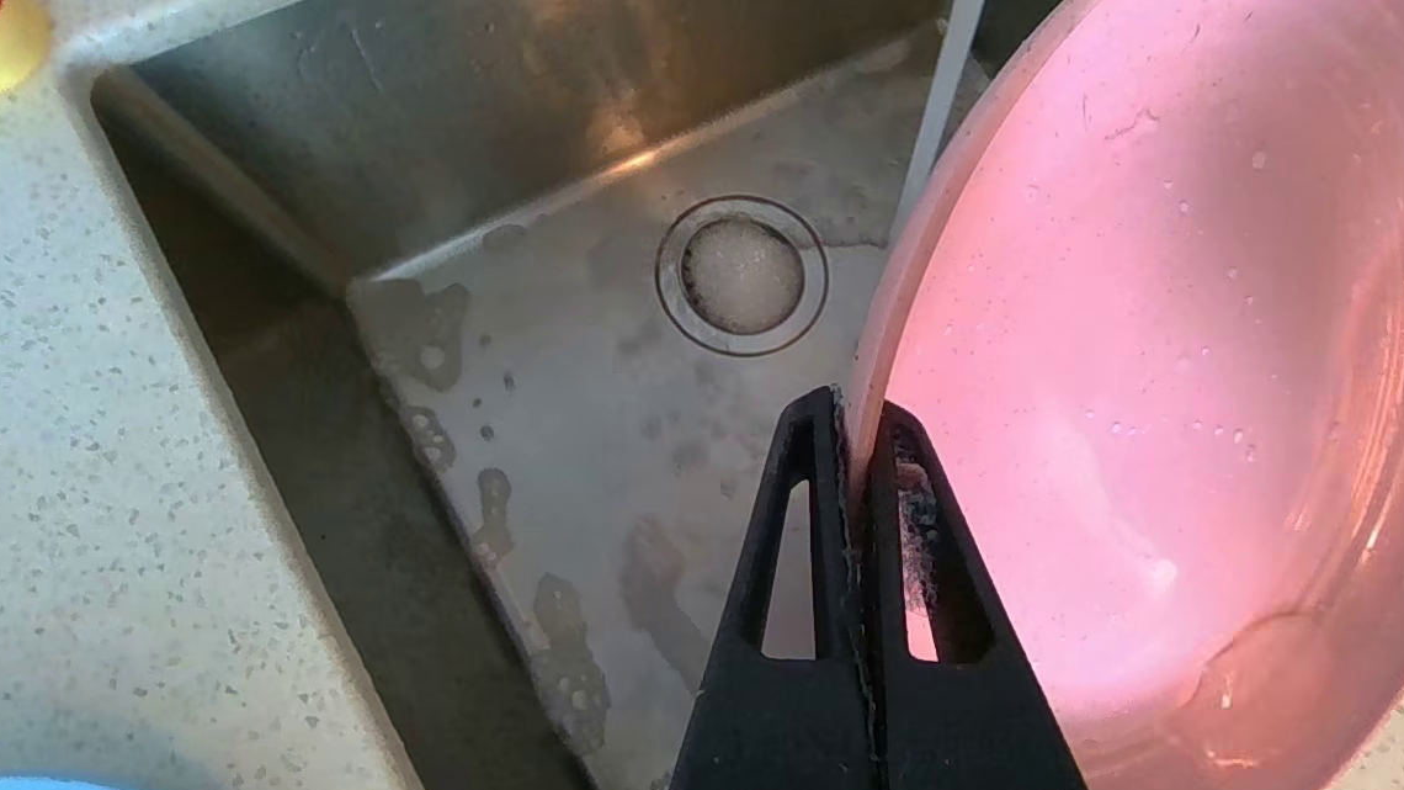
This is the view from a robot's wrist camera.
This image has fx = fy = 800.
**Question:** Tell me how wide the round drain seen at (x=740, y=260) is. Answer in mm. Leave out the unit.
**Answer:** 117

